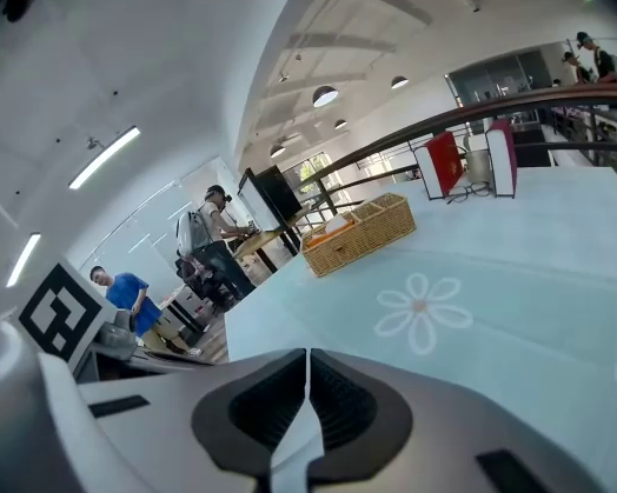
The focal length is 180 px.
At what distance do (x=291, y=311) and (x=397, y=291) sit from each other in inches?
9.95

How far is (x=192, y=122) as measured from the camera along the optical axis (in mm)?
2600

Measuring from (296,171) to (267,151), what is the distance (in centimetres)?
120.2

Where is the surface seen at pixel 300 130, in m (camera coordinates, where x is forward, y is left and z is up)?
(5.237, 0.251, 3.748)

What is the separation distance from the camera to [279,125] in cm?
448.5

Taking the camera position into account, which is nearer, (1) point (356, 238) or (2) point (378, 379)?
(2) point (378, 379)

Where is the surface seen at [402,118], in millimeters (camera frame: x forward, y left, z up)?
(4342, -2716, 3851)

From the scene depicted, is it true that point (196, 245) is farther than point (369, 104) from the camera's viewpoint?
No

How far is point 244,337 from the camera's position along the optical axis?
0.425 metres

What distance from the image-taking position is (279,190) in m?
1.503

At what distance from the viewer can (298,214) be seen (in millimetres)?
1607

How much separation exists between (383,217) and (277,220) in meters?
0.829

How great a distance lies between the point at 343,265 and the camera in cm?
46.8

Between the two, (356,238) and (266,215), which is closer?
(356,238)

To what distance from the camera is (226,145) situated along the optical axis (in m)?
3.129

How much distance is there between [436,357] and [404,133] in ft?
3.724

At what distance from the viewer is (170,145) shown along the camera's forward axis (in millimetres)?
2540

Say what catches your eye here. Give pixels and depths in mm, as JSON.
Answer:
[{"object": "daisy", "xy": [419, 307], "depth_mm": 243}]
